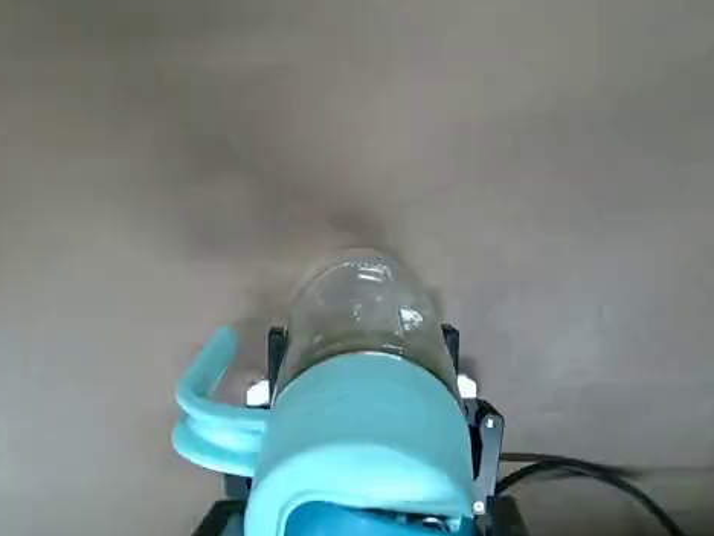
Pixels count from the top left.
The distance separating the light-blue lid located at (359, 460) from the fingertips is 3 centimeters.
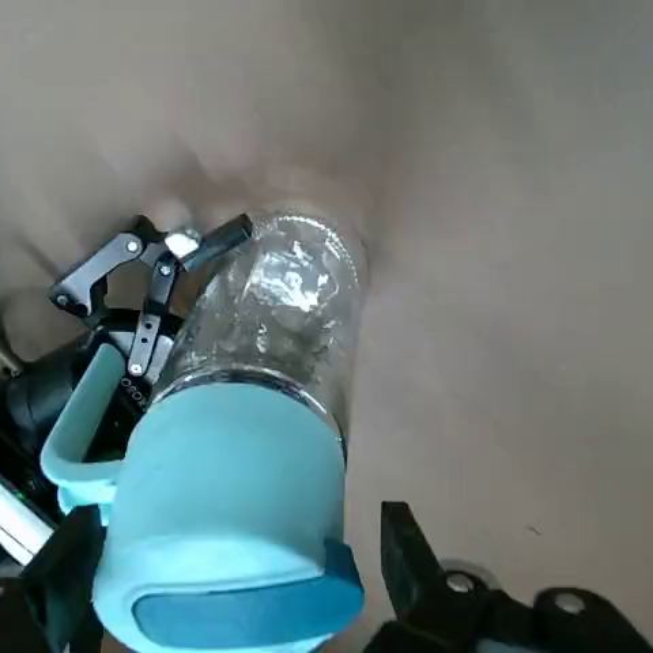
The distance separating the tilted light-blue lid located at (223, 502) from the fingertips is 4 centimeters.
